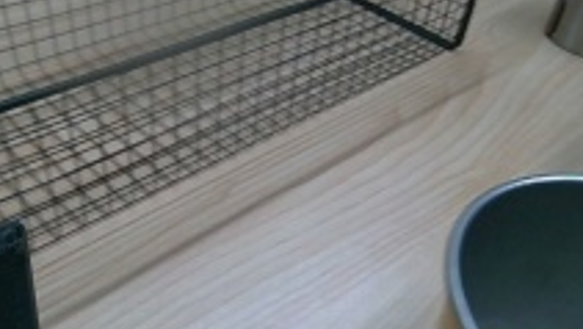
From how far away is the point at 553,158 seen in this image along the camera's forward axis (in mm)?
360

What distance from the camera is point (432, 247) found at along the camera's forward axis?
0.974 feet

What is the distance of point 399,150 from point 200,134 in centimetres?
11.5

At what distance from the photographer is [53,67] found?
383 mm

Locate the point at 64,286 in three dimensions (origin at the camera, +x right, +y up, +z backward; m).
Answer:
(-0.099, -0.053, -0.253)

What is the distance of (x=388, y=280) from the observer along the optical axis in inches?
10.98

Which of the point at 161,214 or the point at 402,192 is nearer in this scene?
the point at 161,214

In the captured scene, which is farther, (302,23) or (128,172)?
(302,23)

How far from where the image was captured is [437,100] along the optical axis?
39.5cm

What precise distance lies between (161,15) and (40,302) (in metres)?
0.27

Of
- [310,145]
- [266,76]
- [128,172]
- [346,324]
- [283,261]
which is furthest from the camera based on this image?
[266,76]

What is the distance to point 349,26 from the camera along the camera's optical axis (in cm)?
46.8

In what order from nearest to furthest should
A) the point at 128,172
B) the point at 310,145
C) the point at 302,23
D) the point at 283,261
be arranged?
the point at 283,261
the point at 128,172
the point at 310,145
the point at 302,23

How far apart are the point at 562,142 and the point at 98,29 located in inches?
12.61

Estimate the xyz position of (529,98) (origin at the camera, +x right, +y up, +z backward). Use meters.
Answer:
(0.159, 0.044, -0.411)

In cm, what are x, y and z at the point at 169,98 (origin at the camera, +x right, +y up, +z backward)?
(-7.5, 4.1, -37.0)

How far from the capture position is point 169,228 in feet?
0.94

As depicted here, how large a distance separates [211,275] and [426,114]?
0.608ft

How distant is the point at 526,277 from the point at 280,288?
4.66 inches

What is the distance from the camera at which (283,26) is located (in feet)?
1.50

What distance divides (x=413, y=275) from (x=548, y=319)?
0.10 meters

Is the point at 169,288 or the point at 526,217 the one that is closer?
the point at 526,217

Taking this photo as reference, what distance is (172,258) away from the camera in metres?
0.27
